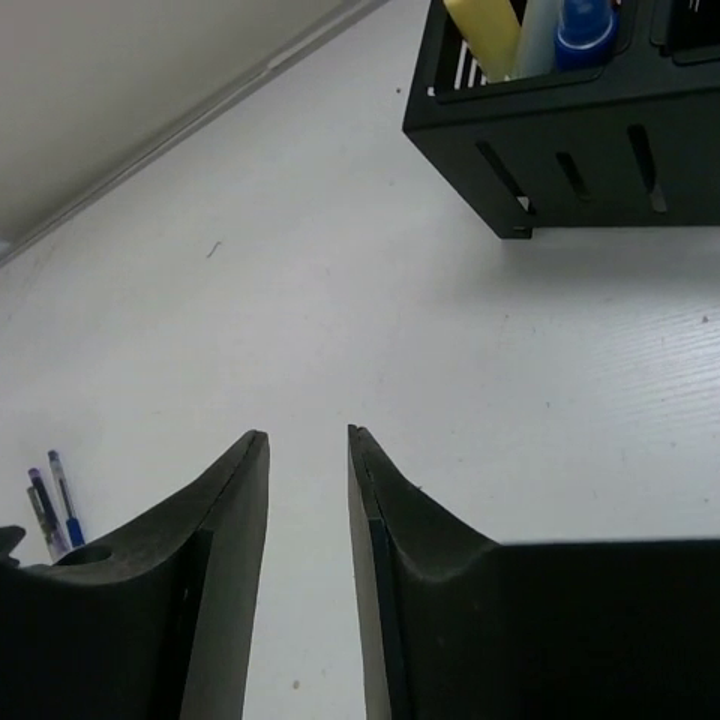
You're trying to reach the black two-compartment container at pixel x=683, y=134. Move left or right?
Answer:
Right
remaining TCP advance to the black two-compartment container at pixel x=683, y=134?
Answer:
12.4 cm
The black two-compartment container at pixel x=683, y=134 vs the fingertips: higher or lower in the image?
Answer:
Higher
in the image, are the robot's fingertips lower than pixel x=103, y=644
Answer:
No
